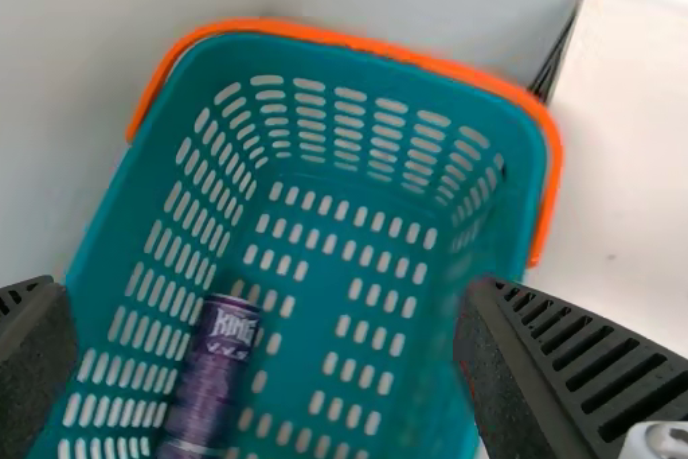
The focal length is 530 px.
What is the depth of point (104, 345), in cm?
36.0
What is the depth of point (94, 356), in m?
0.353
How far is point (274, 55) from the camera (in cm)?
40.0
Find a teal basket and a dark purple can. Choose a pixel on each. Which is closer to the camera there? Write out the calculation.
Teal basket: at (336, 186), depth ≈ 54.1 cm
Dark purple can: at (202, 415), depth ≈ 43.4 cm
Depths: 43.4 < 54.1
Closer: dark purple can
